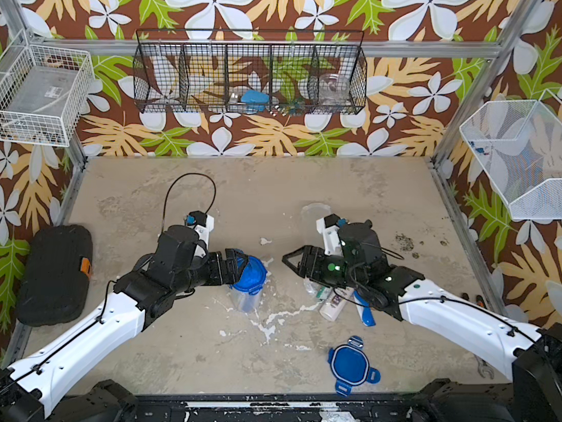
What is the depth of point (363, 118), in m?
1.157
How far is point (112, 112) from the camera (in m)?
1.131
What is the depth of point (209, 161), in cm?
123.3
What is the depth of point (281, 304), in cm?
92.3
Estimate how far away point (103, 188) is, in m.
1.169
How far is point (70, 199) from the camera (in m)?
1.190
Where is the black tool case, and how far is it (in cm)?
(57, 274), 90.0 cm
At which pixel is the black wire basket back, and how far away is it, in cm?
(202, 71), 101.6 cm
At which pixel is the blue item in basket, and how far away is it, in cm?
(255, 98), 96.0 cm
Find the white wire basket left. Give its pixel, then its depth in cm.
(35, 94), 86.8 cm
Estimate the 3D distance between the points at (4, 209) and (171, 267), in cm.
51.6
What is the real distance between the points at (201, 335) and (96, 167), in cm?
67.2
